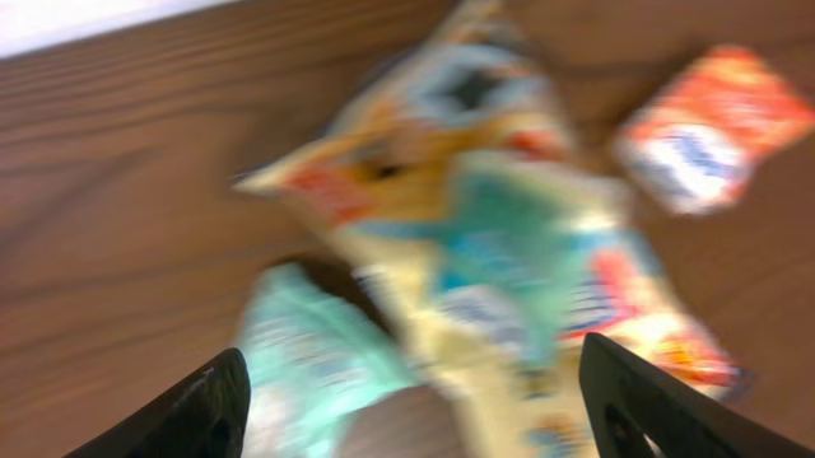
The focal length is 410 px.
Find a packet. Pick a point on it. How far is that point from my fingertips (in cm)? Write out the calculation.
Where the fingertips would meet: at (402, 379), depth ≈ 9.5 cm
Packet: at (326, 368), depth ≈ 18.4 cm
Ahead = object depth - fingertip depth = 18.4 - 9.5 = 8.9 cm
Right of the fingertips ≈ -3.4 cm
Down from the fingertips ≈ 2.8 cm
Distance = √(ahead² + right² + down²) = √(8.9² + (-3.4)² + 2.8²) = 9.9 cm
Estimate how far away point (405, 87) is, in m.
0.20
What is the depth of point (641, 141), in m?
0.19
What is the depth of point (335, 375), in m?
0.18
